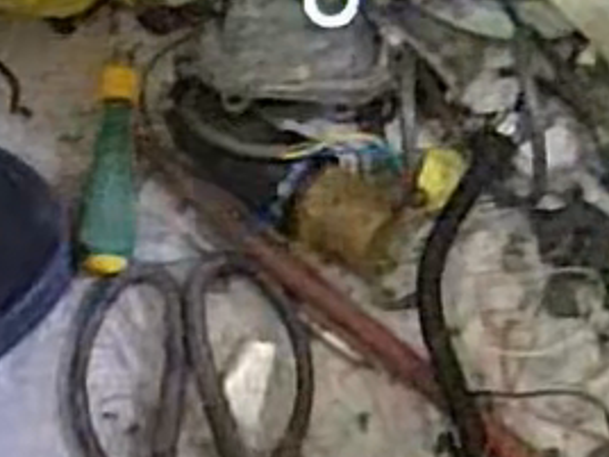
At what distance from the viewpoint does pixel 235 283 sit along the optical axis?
0.618m

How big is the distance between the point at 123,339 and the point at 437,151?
0.578 feet

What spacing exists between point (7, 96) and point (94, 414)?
165mm

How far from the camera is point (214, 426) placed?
609 mm

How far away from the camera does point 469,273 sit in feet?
2.043

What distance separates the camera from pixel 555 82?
62.5 cm

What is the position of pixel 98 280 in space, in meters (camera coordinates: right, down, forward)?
(-0.099, 0.025, 0.623)

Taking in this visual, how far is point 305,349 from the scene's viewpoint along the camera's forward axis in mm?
614

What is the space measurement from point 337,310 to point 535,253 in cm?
9.8

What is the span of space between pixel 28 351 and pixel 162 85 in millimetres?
144

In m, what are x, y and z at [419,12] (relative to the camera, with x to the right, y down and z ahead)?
(0.055, -0.103, 0.604)

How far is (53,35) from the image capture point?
651 millimetres

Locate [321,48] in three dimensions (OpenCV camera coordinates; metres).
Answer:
(0.008, -0.085, 0.607)

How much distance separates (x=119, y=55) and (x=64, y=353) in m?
0.150

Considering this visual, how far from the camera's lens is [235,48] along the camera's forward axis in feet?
2.021

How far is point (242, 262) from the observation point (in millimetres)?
618

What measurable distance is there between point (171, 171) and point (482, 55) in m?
0.162

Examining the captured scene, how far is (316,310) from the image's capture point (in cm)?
61.5
